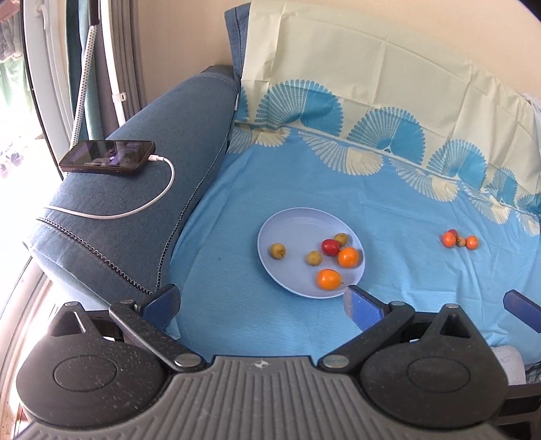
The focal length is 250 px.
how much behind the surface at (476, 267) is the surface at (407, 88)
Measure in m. 0.119
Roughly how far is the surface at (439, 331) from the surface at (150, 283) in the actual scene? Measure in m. 0.331
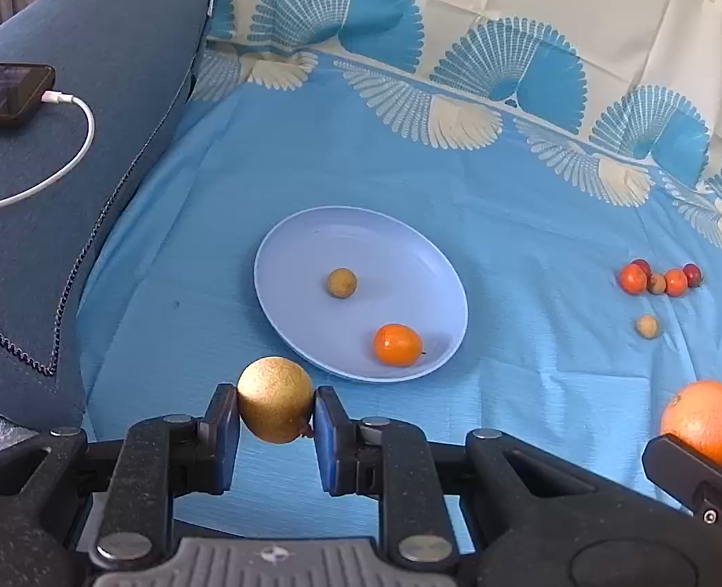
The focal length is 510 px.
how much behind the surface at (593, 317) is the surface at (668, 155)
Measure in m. 0.254
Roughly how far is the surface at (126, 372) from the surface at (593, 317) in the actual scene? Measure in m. 0.486
